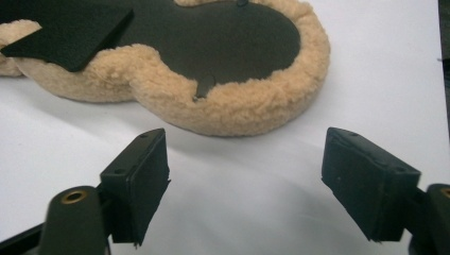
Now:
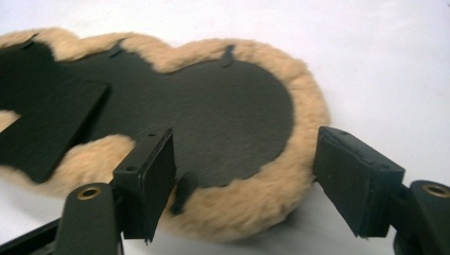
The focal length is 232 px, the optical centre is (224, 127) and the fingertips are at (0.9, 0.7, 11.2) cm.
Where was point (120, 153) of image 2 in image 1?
[147, 55]
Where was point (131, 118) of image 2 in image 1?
[153, 34]
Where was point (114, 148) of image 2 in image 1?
[141, 51]
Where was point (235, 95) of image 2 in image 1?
[247, 27]
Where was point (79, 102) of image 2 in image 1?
[103, 20]
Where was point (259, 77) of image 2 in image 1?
[271, 15]
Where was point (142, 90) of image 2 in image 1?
[164, 16]
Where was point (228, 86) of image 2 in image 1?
[242, 20]
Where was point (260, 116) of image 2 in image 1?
[270, 43]
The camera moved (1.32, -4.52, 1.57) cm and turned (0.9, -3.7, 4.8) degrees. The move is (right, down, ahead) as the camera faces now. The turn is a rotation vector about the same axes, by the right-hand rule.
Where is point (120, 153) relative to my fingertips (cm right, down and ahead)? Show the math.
Match in image 1: (147, 55)
Lens distortion: small
Corrected for the turn = (147, 55) rotated by (-0.9, 3.7, -4.8) degrees = (158, 66)
Parallax in y = 66 - 153 = -87 px
Pixels from centre = 66 - 127 = -61 px
Depth = (focal length · move down - pixels from centre · move ahead) / parallax = (232 · (-4.52) - (-61) · 1.57) / (-87) = (-1048.64 - (-95.77)) / (-87) = -952.87 / (-87) = 11.0 cm
Right of the camera = (x - centre x) · depth / focal length = (120 - 224) · 11.0 / 232 = -4.9 cm
Down from the camera = (y - centre y) · depth / focal length = (153 - 127) · 11.0 / 232 = 1.2 cm
From the fingertips = (right, down, depth) - fingertips = (-4.9, 1.2, 11.0) - (0.9, 0.7, 11.2) = (-5.8, 0.5, -0.2) cm
If I closed now, would that point be between the fingertips? no
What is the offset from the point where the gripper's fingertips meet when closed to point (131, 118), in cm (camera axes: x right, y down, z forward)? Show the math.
Match in image 1: (153, 34)
Lens distortion: small
Corrected for the turn = (153, 34) rotated by (-0.9, 3.7, -4.8) degrees = (162, 45)
Parallax in y = 45 - 118 = -73 px
Pixels from centre = 45 - 127 = -82 px
Depth = (focal length · move down - pixels from centre · move ahead) / parallax = (232 · (-4.52) - (-82) · 1.57) / (-73) = (-1048.64 - (-128.74)) / (-73) = -919.9 / (-73) = 12.6 cm
Right of the camera = (x - centre x) · depth / focal length = (131 - 224) · 12.6 / 232 = -5.1 cm
Down from the camera = (y - centre y) · depth / focal length = (118 - 127) · 12.6 / 232 = -0.5 cm
From the fingertips = (right, down, depth) - fingertips = (-5.1, -0.5, 12.6) - (0.9, 0.7, 11.2) = (-6.0, -1.2, 1.4) cm
If I closed now, would that point be between the fingertips? no
